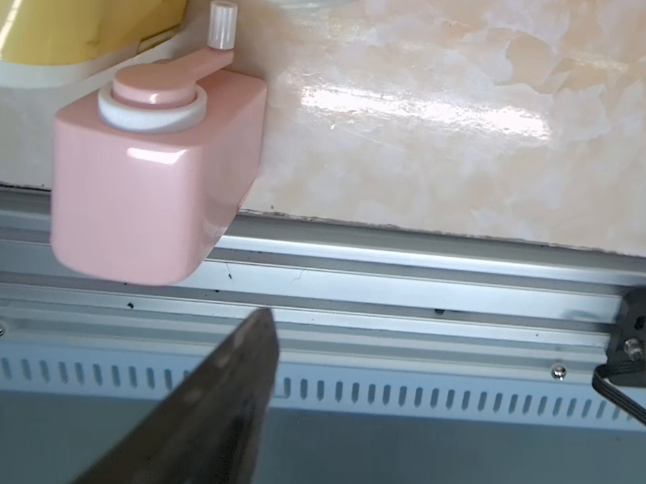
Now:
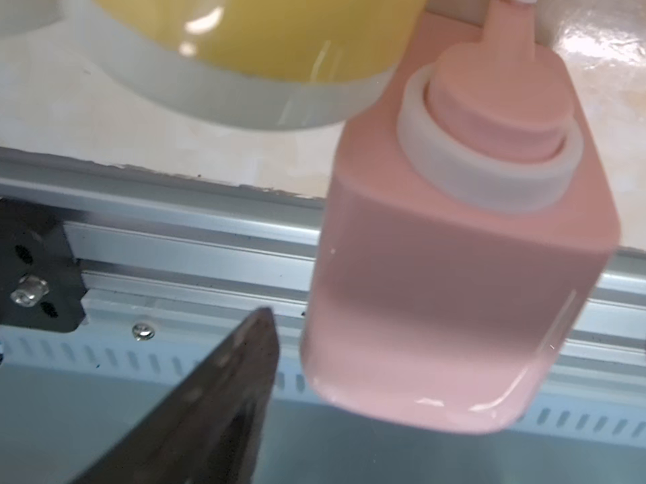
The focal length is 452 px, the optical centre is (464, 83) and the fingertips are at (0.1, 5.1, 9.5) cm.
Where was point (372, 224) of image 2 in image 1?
[78, 154]
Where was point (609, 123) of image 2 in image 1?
[316, 129]
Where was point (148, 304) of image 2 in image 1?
[2, 305]
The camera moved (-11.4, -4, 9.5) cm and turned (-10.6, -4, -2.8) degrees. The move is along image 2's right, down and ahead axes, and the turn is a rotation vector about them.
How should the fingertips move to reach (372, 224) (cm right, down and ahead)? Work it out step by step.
Same point in image 1: (78, 154)
Lens distortion: small
Corrected for the turn = (78, 154) rotated by (10.6, 4, 2.8) degrees = (131, 51)
Disparity in x = 131 - 372 = -241 px
Pixels from centre = 131 - 464 = -333 px
Depth = (focal length * move right - pixels from centre * move ahead) / disparity = (452 * (-11.4) - (-333) * 9.5) / (-241) = (-5152.8 - (-3163.5)) / (-241) = -1989.3 / (-241) = 8.3 cm
Right of the camera: about -1.7 cm
Down from the camera: about 2.4 cm
From the fingertips = (right, down, depth) - fingertips = (-1.7, 2.4, 8.3) - (0.1, 5.1, 9.5) = (-1.8, -2.7, -1.2) cm
Between the fingers? no
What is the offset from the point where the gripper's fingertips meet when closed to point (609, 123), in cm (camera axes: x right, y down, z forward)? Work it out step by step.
Same point in image 1: (316, 129)
Lens distortion: small
Corrected for the turn = (316, 129) rotated by (10.6, 4, 2.8) degrees = (350, 39)
Disparity in x = 350 - 609 = -259 px
Pixels from centre = 350 - 464 = -114 px
Depth = (focal length * move right - pixels from centre * move ahead) / disparity = (452 * (-11.4) - (-114) * 9.5) / (-259) = (-5152.8 - (-1083)) / (-259) = -4069.8 / (-259) = 15.7 cm
Right of the camera = (x - centre x) * depth / focal length = (609 - 464) * 15.7 / 452 = 5.0 cm
Down from the camera = (y - centre y) * depth / focal length = (123 - 83) * 15.7 / 452 = 1.4 cm
From the fingertips = (right, down, depth) - fingertips = (5.0, 1.4, 15.7) - (0.1, 5.1, 9.5) = (4.9, -3.7, 6.2) cm
Between the fingers? no
